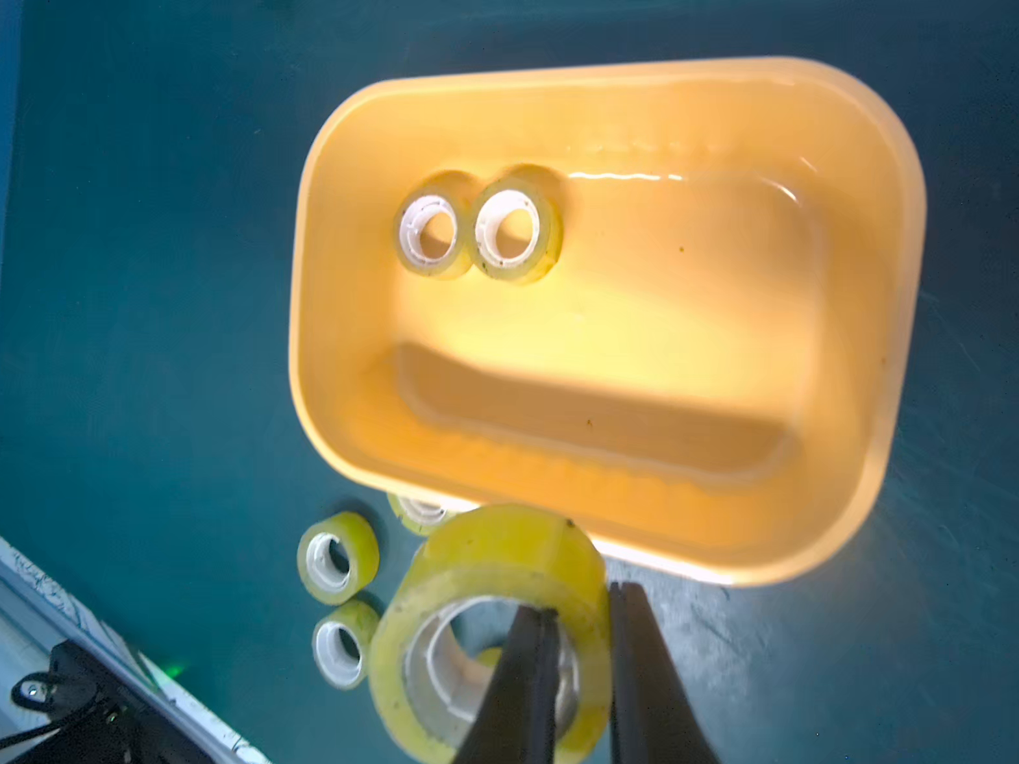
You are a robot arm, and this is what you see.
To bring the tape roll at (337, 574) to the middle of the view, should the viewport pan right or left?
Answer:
left
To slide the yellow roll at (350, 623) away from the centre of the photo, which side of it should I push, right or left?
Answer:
right
